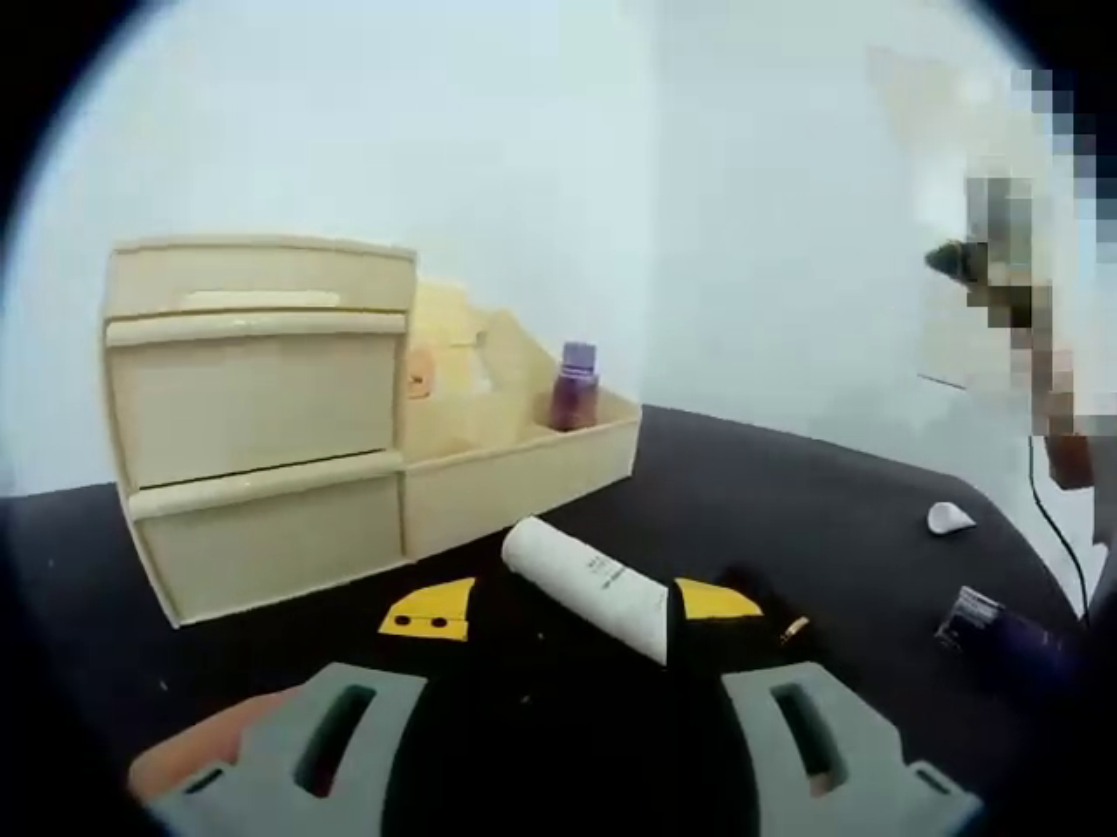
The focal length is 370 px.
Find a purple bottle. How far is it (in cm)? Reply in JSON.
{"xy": [576, 384], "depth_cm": 29.2}
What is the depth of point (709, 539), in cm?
21.4
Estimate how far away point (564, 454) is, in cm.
24.2
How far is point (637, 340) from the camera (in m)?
0.700
